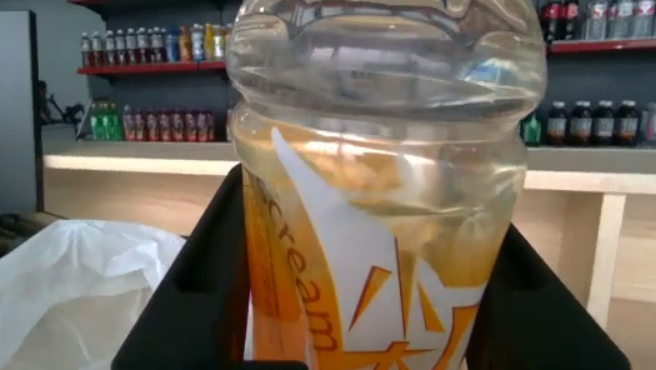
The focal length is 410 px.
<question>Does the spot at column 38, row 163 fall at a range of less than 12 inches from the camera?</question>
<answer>Nope</answer>
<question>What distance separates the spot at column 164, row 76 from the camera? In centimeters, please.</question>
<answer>201.4 centimeters</answer>
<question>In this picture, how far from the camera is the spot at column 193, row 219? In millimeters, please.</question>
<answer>652 millimeters</answer>
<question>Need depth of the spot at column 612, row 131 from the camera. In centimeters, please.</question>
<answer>163.2 centimeters</answer>
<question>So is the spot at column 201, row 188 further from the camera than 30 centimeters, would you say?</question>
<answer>Yep</answer>
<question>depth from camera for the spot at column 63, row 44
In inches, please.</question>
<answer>91.3 inches</answer>
